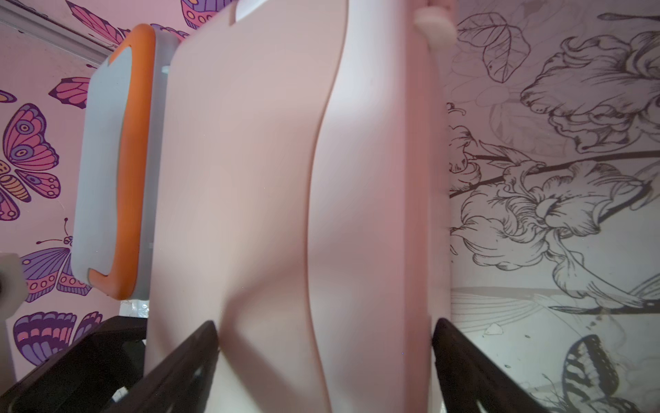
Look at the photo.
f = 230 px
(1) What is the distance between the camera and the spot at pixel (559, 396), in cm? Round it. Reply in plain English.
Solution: The distance from the camera to the spot at pixel (559, 396) is 15 centimetres.
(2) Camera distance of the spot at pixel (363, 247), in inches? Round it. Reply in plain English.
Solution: The distance between the lens and the spot at pixel (363, 247) is 3 inches.
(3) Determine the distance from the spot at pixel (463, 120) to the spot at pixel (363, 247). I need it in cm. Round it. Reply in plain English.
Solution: In the real scene, the spot at pixel (463, 120) and the spot at pixel (363, 247) are separated by 18 centimetres, point to point.
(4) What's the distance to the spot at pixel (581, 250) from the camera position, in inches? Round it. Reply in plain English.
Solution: The spot at pixel (581, 250) appears at a camera distance of 6 inches.
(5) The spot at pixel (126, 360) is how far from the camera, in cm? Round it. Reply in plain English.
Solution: From the lens, the spot at pixel (126, 360) is about 17 centimetres away.
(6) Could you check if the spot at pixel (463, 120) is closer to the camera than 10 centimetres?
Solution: no
